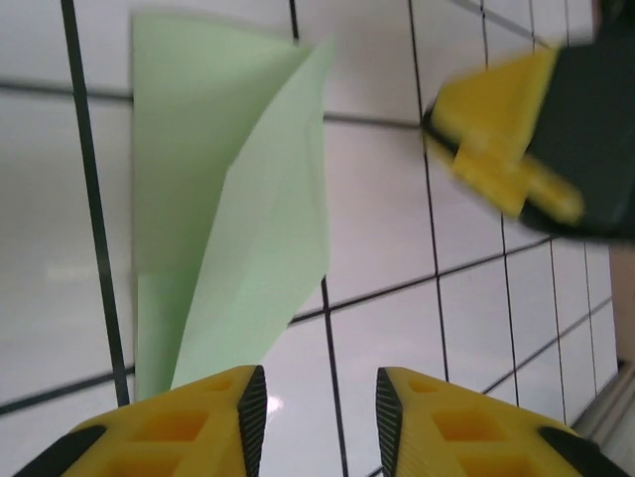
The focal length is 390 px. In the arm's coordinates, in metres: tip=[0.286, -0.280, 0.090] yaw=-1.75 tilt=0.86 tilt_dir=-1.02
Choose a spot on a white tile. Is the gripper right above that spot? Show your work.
White tile: at (375, 168)
Spot straight below the gripper: (185, 336)
Offset right in the picture ≈ 0.111 m
Offset up in the picture ≈ 0.085 m
Picture right, in the arm's axes = (cos(yaw), sin(yaw)) = (cos(-1.75), sin(-1.75)) = (-0.178, -0.984)
Picture up, in the arm's axes = (-sin(yaw), cos(yaw)) = (0.984, -0.178)
Move = offset right · picture right + offset up · picture up = 0.111 · (-0.178, -0.984) + 0.085 · (0.984, -0.178) = (0.064, -0.124) m
Target = tip + move = (0.286, -0.280) + (0.064, -0.124) = (0.350, -0.404) m
Length of the move = √(0.064² + (-0.124)²) = 0.140 m
Lined up (within 0.02 m)? 0.140 ≥ 0.02, so no
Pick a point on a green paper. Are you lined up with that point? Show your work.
Green paper: at (232, 229)
Spot straight below the gripper: (185, 336)
Offset right in the picture ≈ 0.019 m
Offset up in the picture ≈ 0.044 m
Picture right, in the arm's axes = (cos(yaw), sin(yaw)) = (cos(-1.75), sin(-1.75)) = (-0.178, -0.984)
Picture up, in the arm's axes = (-sin(yaw), cos(yaw)) = (0.984, -0.178)
Move = offset right · picture right + offset up · picture up = 0.019 · (-0.178, -0.984) + 0.044 · (0.984, -0.178) = (0.040, -0.027) m
Target = tip + move = (0.286, -0.280) + (0.040, -0.027) = (0.326, -0.307) m
Length of the move = √(0.040² + (-0.027)²) = 0.048 m
Lined up (within 0.02 m)? 0.048 ≥ 0.02, so no
